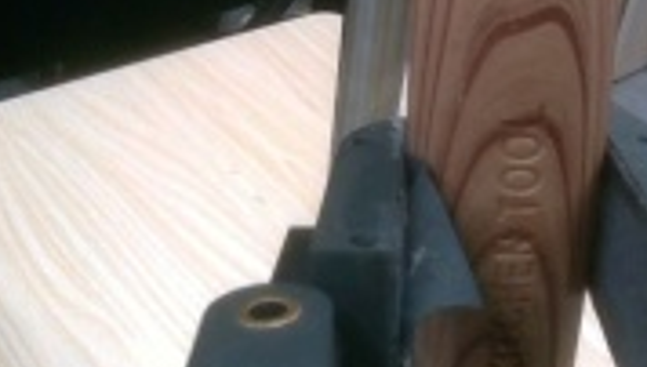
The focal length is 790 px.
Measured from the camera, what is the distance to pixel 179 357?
1.410 feet

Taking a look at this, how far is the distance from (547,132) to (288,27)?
0.612 metres

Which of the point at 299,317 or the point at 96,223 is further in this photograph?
the point at 96,223

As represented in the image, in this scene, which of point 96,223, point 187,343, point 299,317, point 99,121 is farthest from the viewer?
point 99,121

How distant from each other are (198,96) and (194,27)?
0.974 m

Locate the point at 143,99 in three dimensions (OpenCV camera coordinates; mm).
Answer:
(-127, -61, 589)

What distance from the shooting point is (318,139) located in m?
0.570

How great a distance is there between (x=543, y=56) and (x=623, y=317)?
0.030m

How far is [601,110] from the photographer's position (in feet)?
0.286

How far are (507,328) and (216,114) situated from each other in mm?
500

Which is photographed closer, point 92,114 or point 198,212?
point 198,212

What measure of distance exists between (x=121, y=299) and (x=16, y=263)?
6.5 centimetres

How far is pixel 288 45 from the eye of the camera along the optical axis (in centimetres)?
66.0

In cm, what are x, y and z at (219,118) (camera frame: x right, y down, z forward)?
(-7.2, -4.8, 58.1)

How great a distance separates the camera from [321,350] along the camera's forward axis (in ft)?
0.218

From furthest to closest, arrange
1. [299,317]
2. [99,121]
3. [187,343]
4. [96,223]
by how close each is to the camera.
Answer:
[99,121], [96,223], [187,343], [299,317]

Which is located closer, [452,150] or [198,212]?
[452,150]

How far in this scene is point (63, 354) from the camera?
42.8 cm

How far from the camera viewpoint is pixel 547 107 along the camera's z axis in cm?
8.6

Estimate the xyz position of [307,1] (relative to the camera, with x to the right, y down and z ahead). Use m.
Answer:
(-0.031, -0.384, 1.663)

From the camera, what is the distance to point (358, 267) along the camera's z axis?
0.245 feet

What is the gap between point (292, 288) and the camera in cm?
7.4

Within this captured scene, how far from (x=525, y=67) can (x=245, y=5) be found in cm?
153.4
